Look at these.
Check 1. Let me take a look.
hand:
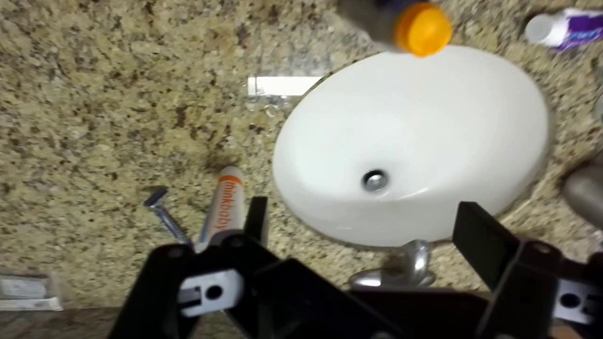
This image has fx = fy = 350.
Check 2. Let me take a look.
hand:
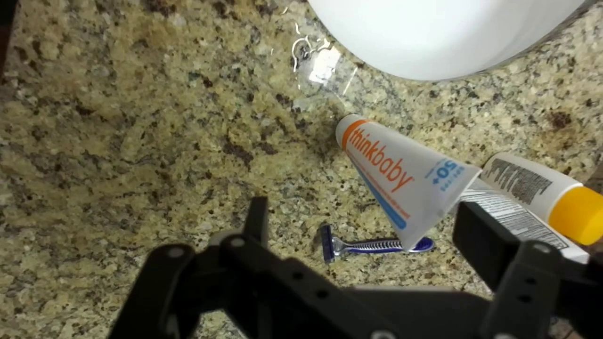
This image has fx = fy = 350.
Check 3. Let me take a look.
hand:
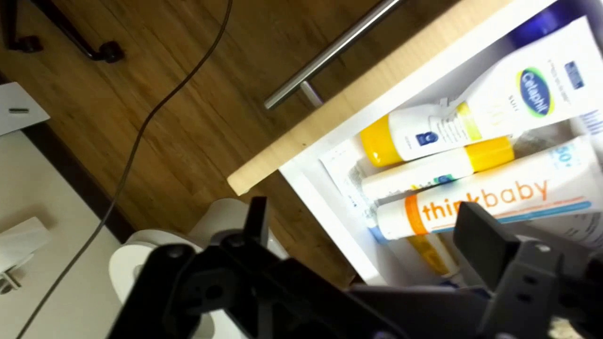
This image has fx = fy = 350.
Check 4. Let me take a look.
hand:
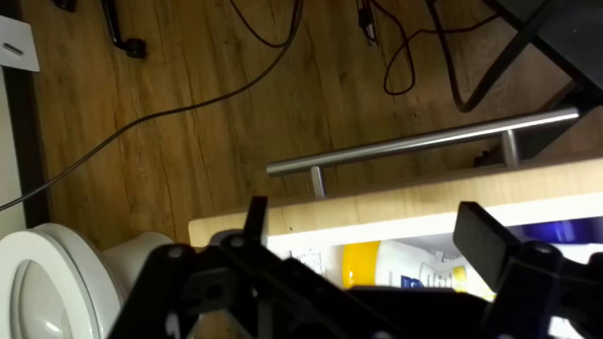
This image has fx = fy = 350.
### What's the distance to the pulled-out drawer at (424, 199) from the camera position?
Around 20.0 cm

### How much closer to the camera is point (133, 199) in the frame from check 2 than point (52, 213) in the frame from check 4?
103.8 cm

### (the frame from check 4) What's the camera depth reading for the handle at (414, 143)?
Around 23.9 cm

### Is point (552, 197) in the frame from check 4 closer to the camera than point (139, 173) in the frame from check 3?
Yes

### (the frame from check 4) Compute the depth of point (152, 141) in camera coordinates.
Around 122.8 cm

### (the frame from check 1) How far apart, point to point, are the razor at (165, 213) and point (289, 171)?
Around 19.9 cm

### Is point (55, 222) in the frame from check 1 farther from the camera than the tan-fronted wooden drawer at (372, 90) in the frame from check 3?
Yes

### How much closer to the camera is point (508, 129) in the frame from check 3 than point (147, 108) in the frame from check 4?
98.2 cm

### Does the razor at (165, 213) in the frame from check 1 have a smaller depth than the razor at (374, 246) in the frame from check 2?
No

